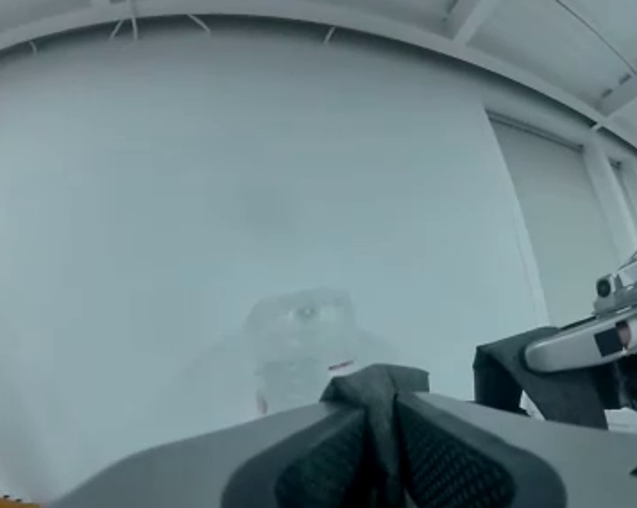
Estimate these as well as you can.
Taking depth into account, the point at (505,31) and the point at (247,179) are 1.88 meters apart.
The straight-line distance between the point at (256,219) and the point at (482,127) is 1.32 meters.
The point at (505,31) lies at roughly 1.18 meters from the camera.
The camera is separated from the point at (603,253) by 1.40 meters.
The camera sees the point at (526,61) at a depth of 1.36 meters.
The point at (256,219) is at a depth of 0.91 meters.
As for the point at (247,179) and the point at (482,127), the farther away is the point at (482,127).
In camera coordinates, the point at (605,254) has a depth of 1.40 meters.
